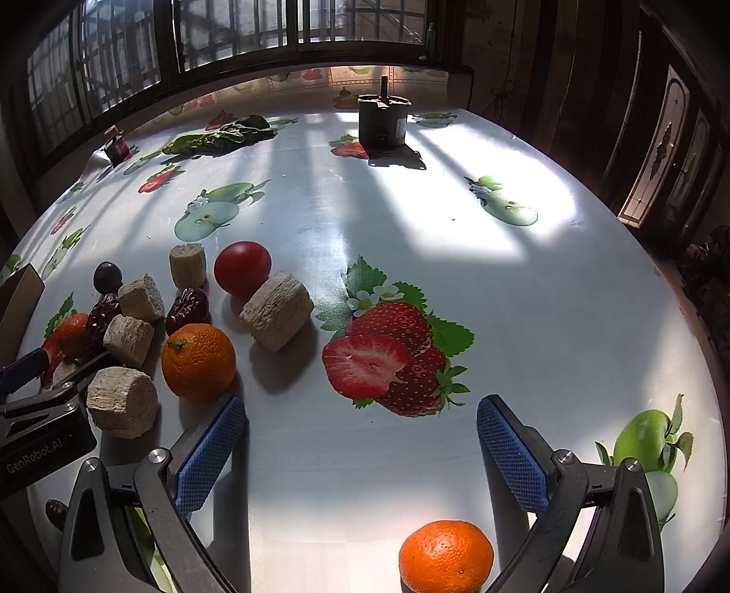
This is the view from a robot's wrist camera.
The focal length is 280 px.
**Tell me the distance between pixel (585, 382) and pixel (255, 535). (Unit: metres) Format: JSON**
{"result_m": 0.173}

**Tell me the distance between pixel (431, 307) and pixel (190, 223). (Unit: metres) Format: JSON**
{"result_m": 0.201}

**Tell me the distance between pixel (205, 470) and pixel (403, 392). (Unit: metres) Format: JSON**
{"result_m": 0.084}

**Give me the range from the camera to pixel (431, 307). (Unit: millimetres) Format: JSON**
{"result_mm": 144}

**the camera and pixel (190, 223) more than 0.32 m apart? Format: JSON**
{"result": false}

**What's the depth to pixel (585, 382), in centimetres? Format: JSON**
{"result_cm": 11.3}

